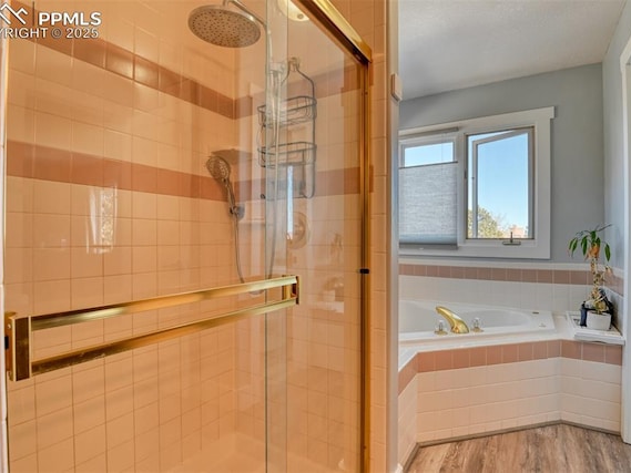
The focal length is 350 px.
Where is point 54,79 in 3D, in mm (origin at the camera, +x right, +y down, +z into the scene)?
(-869, -525, 1171)

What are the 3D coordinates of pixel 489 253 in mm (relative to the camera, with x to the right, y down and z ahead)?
(1442, 138, 2892)

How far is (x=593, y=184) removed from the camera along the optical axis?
2553 millimetres

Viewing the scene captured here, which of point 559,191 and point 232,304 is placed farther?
point 559,191

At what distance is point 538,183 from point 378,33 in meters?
2.06

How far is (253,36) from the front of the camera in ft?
4.84

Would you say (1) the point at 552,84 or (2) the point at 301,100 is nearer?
(2) the point at 301,100

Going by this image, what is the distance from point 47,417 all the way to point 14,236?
2.00ft

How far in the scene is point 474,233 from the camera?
2.98 metres

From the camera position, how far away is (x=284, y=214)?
1408 millimetres

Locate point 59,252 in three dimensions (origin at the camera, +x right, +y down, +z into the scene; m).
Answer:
(-0.87, 0.05, 1.20)

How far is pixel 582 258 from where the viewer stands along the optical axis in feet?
8.46

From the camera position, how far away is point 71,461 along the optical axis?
4.06 feet

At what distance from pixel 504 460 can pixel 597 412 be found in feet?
2.38

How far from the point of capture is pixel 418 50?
2.44 meters

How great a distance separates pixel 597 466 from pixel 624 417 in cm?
39

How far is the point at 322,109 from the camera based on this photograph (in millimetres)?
1438

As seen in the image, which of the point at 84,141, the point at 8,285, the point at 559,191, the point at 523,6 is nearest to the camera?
the point at 8,285

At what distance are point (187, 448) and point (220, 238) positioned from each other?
0.98 m

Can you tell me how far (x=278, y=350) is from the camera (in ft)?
4.80

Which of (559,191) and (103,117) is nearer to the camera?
(103,117)

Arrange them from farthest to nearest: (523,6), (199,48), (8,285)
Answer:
(523,6) → (199,48) → (8,285)

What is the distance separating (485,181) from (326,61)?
2.10 metres
